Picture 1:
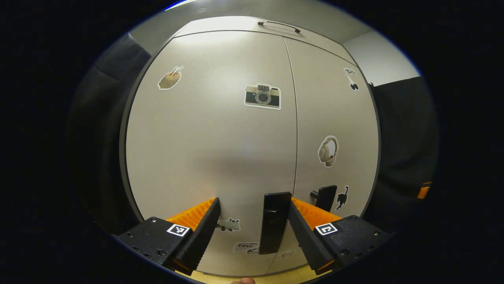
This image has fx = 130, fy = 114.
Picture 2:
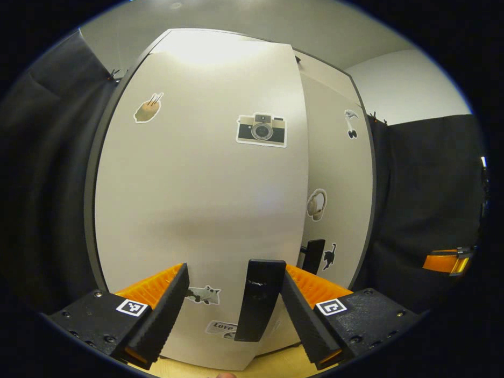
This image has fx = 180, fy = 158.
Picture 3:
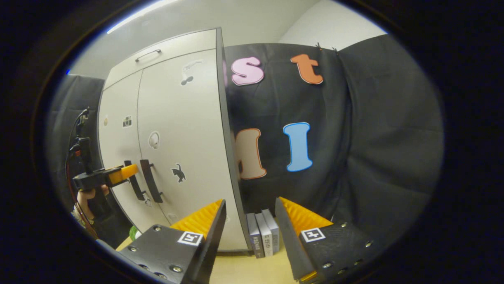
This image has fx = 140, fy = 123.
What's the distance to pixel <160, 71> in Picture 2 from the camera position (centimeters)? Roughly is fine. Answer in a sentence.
The photo places pixel <160, 71> in Picture 2 at a depth of 16 centimeters.
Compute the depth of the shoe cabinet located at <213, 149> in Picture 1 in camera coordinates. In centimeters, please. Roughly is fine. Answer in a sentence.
The estimated depth of the shoe cabinet located at <213, 149> in Picture 1 from the camera is 15 centimeters.
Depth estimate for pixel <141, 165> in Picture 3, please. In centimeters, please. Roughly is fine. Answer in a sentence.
The photo places pixel <141, 165> in Picture 3 at a depth of 27 centimeters.
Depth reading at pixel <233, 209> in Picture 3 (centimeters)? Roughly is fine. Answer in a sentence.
Along the camera's viewing axis, pixel <233, 209> in Picture 3 is 32 centimeters out.
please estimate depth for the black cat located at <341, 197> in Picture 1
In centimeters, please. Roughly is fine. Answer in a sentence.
By my estimate, the black cat located at <341, 197> in Picture 1 is 18 centimeters from the camera.
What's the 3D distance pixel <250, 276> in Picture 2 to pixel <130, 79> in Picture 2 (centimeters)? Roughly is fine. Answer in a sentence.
In the real scene, pixel <250, 276> in Picture 2 and pixel <130, 79> in Picture 2 are separated by 32 centimeters, point to point.
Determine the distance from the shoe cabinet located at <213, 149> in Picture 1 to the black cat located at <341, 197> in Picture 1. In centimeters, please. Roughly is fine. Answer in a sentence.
Measured in 3D, the distance from the shoe cabinet located at <213, 149> in Picture 1 to the black cat located at <341, 197> in Picture 1 is 25 centimeters.
